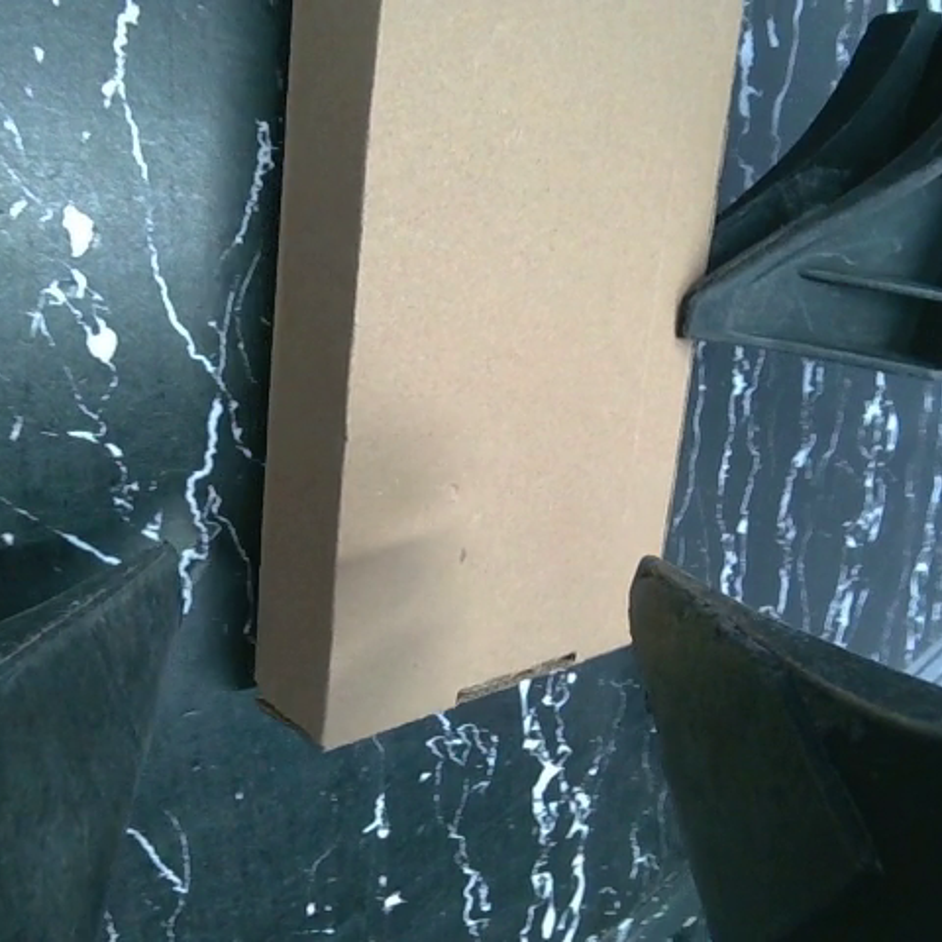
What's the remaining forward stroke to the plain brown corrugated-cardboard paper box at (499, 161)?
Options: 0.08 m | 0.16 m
0.08 m
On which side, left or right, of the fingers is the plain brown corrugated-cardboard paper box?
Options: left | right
right
